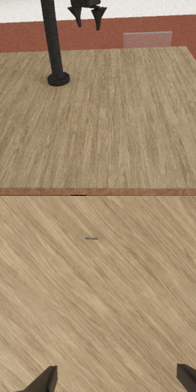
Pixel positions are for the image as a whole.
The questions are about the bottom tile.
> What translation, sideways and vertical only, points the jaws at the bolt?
Roughly 1.0 cm to the left and 10.9 cm up.
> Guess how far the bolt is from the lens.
36.2 cm, roughly.
